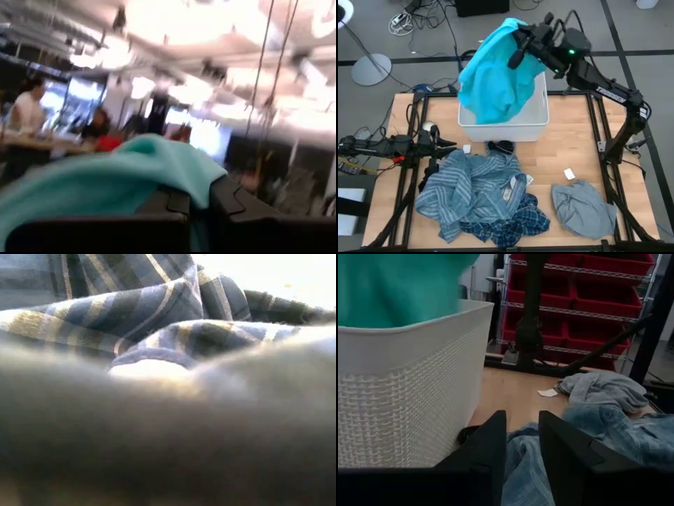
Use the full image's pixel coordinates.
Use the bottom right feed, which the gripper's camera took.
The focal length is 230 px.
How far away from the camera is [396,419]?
0.133 metres

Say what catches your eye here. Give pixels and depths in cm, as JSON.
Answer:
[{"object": "bin", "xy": [383, 394], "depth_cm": 12.0}]

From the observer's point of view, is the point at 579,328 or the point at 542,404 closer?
the point at 542,404

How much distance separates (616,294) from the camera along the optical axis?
1.940 metres

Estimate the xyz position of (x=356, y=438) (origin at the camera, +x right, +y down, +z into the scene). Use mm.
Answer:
(-86, 33, 128)

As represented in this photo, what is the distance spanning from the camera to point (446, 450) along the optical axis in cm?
28.1

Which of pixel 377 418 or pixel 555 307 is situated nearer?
pixel 377 418

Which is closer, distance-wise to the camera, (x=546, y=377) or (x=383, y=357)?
(x=383, y=357)

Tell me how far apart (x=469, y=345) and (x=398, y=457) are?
0.166m

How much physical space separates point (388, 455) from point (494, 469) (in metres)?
0.106

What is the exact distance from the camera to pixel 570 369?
74.8 centimetres

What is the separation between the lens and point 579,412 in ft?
1.080

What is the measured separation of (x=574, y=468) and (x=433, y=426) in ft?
0.549

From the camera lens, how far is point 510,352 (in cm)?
87.2

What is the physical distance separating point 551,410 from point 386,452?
43.4cm

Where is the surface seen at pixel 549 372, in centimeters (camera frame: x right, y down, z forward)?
(14.4, -2.6, 75.3)

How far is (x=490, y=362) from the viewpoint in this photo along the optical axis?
0.770 m

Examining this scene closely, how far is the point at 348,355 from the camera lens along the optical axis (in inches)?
4.23
